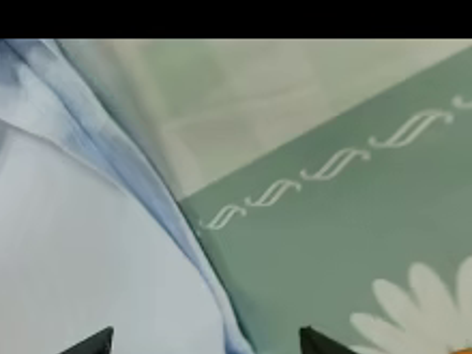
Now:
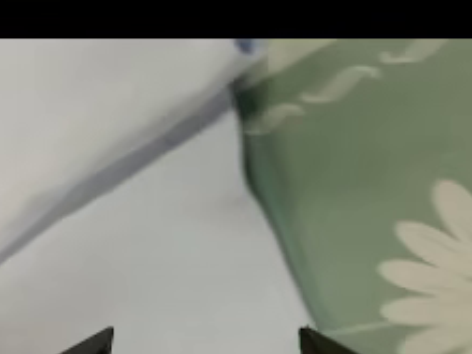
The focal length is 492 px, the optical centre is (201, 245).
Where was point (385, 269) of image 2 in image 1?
hidden
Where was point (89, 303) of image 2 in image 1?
out of view
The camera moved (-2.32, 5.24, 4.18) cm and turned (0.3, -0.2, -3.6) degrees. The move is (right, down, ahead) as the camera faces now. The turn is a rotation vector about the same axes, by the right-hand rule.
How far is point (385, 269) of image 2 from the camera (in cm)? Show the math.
In image 1: hidden, so can't triangulate
Depth ~ 22.9 cm
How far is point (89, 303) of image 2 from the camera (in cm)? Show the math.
In image 1: out of view, so can't triangulate
Depth ~ 36.6 cm
